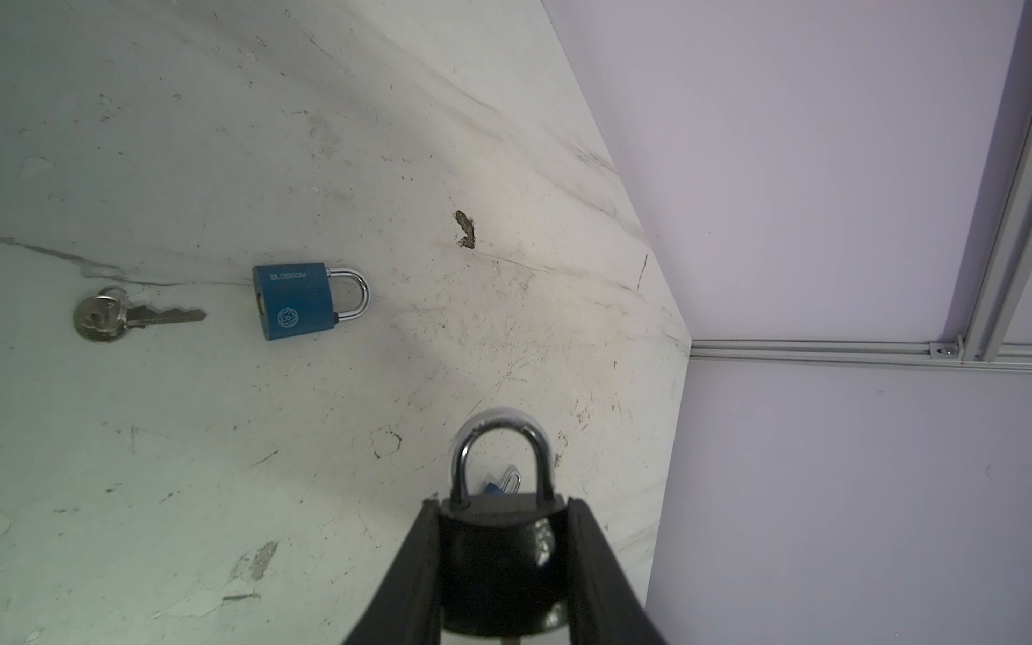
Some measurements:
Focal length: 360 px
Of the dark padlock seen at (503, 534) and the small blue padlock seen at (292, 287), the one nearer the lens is the dark padlock.
